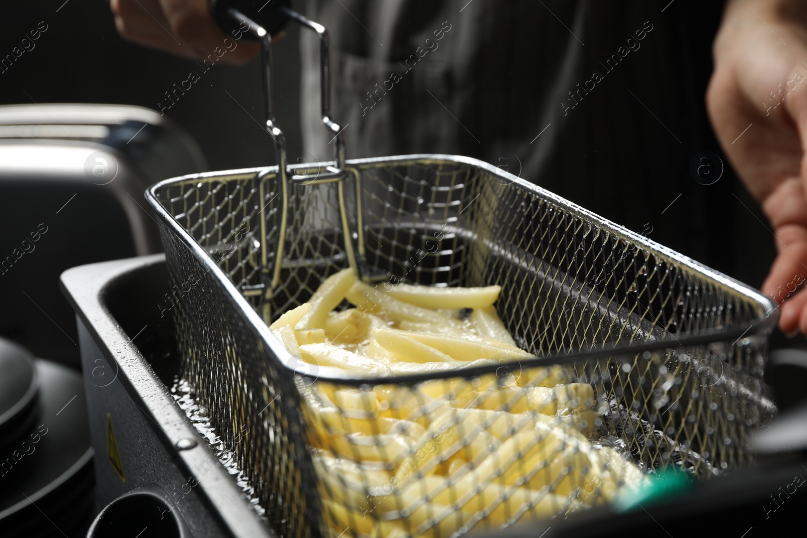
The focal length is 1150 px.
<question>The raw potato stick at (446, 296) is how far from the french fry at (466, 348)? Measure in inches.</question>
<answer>3.2</answer>
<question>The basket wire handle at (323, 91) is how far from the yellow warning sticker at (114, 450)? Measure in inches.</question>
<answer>8.8</answer>
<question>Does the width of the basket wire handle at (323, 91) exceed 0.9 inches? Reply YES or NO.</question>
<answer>YES</answer>
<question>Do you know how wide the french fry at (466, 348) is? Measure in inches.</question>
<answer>0.4</answer>
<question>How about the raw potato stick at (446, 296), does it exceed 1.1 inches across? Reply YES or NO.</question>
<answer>NO</answer>
